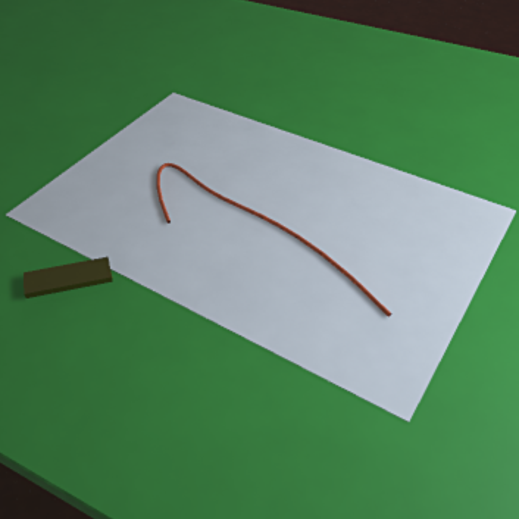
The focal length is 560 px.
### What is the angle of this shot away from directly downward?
about 45 deg

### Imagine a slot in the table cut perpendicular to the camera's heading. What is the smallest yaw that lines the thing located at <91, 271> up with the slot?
about 17 deg

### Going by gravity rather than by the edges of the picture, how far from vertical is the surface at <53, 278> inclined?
about 90 deg

